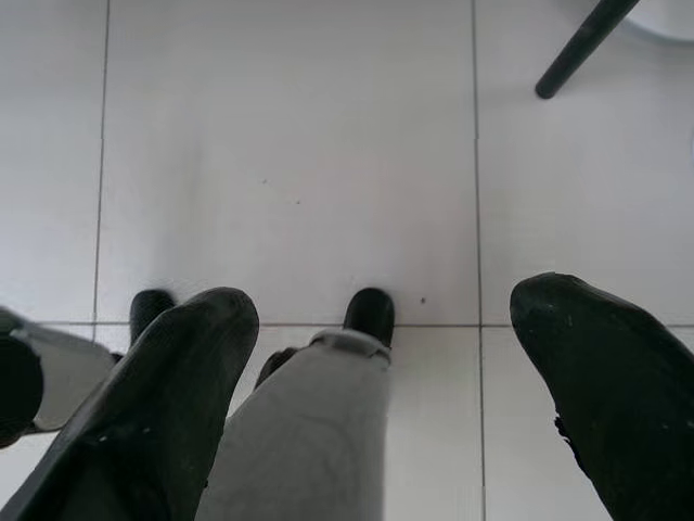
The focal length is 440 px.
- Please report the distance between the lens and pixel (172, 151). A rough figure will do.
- 64cm
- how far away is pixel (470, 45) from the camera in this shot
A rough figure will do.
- 61cm
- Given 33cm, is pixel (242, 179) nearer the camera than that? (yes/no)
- No
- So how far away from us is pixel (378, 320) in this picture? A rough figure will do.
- 58cm
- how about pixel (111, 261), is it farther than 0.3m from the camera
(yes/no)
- Yes
